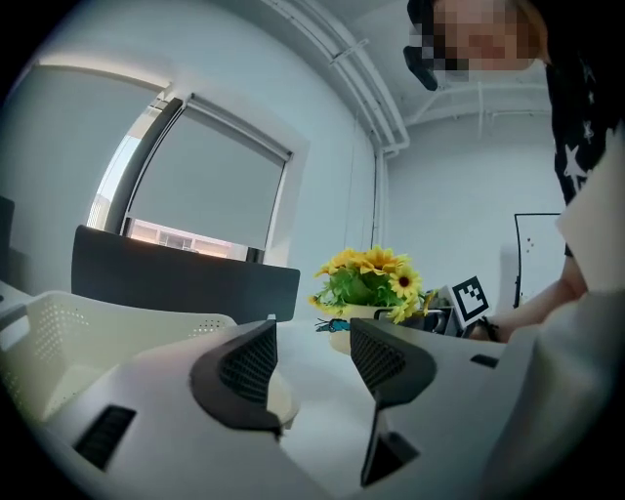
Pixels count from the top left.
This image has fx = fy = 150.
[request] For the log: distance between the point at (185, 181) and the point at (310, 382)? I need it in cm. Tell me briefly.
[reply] 86.3 cm
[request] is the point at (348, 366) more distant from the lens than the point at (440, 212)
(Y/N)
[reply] N
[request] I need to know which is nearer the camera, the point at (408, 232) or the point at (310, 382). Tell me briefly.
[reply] The point at (310, 382).
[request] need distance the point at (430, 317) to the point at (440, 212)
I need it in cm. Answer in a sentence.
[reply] That's roughly 179.0 cm.
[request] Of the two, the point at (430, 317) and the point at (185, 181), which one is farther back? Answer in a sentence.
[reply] That would be the point at (185, 181).
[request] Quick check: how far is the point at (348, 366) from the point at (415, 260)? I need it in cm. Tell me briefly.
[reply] Roughly 147.6 cm.
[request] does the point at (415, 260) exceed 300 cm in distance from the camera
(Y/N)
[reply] N
